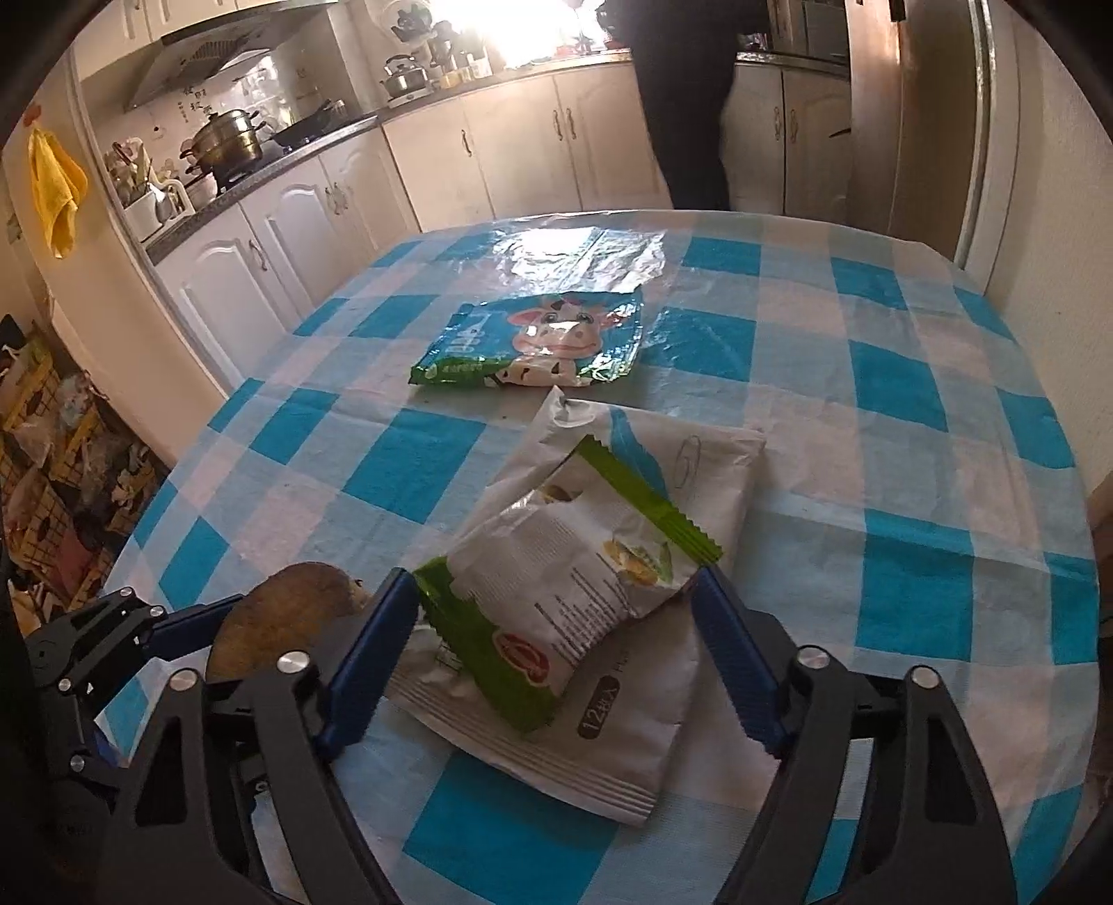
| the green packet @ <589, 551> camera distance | 4.5 inches. |
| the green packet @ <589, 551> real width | 1.8 inches. |
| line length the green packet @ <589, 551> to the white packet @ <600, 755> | 2.3 inches. |
